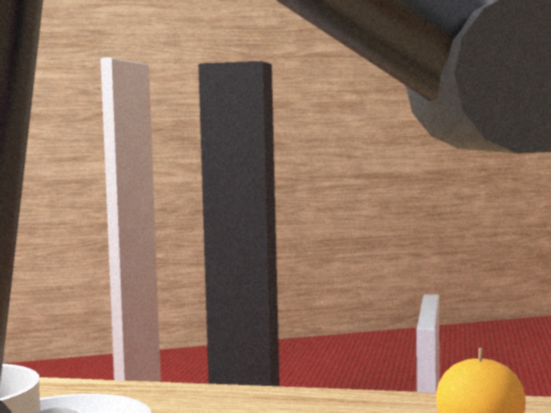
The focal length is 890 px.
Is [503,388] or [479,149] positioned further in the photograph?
[503,388]

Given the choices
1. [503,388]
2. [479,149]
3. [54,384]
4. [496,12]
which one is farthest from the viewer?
[54,384]

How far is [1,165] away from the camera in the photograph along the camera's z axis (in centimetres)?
33.0

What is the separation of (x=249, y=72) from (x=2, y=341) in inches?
78.21

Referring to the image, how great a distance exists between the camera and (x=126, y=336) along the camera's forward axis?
2613 mm

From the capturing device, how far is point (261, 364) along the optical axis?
2366mm

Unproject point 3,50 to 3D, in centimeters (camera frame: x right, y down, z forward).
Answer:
(-9.9, -5.7, 32.4)

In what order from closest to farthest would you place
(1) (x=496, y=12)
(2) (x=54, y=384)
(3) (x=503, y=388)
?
(1) (x=496, y=12) → (3) (x=503, y=388) → (2) (x=54, y=384)

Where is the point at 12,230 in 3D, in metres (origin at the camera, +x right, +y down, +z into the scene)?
(-0.102, 0.009, 0.343)

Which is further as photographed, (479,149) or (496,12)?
(479,149)

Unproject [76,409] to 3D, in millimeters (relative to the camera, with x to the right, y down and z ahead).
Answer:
(-162, 165, 721)

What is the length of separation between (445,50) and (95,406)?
0.487 meters

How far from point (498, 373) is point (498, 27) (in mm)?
403

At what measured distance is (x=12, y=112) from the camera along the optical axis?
0.331m

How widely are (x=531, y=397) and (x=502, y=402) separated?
0.150 metres

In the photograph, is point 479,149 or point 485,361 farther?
point 485,361

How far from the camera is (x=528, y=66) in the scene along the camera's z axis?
1.109ft

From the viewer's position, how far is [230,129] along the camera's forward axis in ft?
7.611

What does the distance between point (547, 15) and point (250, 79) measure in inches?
78.07

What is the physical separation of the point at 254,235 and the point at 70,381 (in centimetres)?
146.0

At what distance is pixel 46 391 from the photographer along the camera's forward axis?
0.853 m

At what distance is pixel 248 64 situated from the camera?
2293mm

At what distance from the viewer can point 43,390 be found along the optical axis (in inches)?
33.81
